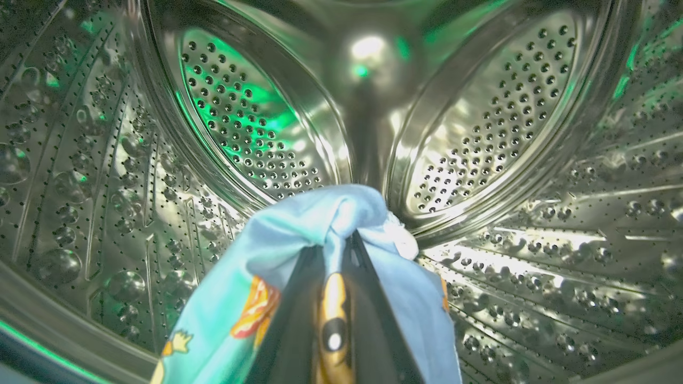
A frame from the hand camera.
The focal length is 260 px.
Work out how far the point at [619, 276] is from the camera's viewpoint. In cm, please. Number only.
18.2
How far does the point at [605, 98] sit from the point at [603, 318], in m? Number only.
0.191
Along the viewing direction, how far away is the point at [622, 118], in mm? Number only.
215
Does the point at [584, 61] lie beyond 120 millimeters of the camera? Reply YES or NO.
YES.
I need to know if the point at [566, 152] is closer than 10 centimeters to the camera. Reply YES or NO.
NO.
